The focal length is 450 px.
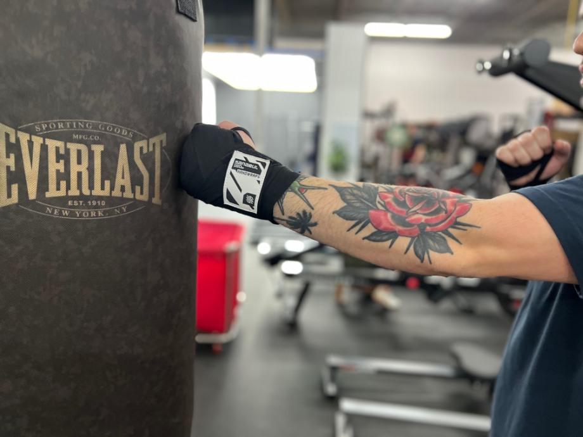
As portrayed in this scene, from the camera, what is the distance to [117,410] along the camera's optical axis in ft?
2.26

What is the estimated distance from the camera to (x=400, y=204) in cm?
65

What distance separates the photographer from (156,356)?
72 centimetres

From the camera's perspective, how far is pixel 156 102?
0.66m

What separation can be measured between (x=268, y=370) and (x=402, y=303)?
1.80 meters

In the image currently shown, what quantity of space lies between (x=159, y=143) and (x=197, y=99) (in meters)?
0.13

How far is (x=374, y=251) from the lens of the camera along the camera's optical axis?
63 centimetres

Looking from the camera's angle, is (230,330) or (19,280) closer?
(19,280)

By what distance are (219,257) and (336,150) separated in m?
3.30

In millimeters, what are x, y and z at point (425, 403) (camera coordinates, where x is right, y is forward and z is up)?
(756, 2527, -1042)

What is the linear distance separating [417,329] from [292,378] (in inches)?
50.8

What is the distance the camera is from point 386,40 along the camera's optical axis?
980 centimetres

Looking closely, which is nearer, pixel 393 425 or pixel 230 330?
pixel 393 425

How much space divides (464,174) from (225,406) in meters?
4.82

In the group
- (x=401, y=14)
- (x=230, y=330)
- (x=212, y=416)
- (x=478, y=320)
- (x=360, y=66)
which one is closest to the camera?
(x=212, y=416)

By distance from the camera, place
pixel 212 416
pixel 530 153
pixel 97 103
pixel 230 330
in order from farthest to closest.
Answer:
pixel 230 330 > pixel 212 416 > pixel 530 153 > pixel 97 103

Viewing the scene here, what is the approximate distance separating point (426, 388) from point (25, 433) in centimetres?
247

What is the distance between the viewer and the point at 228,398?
95.3 inches

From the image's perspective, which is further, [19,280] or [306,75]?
[306,75]

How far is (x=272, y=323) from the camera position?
3.46 metres

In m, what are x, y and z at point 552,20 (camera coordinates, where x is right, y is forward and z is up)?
(4.68, 8.03, 3.55)

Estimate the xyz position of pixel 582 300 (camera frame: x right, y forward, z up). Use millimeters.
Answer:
(466, 717, -131)

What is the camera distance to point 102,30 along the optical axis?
1.98ft
